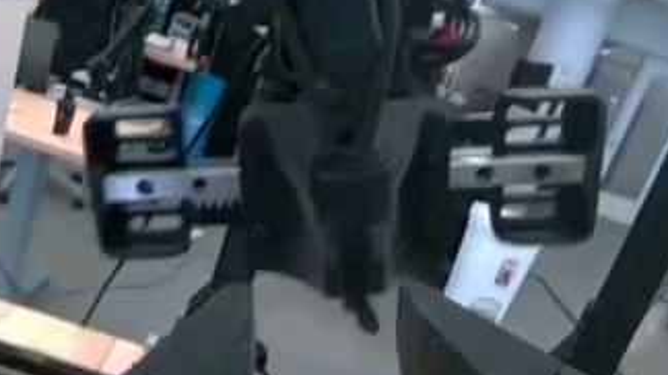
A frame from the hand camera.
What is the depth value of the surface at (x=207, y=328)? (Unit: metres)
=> ~0.086 m.
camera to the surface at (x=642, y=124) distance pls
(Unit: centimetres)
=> ~477.6 cm.
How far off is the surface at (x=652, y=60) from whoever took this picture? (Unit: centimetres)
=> ~470.5 cm.
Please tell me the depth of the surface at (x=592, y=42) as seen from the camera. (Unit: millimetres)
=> ~4716 mm.
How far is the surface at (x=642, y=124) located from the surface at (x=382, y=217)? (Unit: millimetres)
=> ~5047 mm.
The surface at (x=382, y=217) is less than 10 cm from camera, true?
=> No.
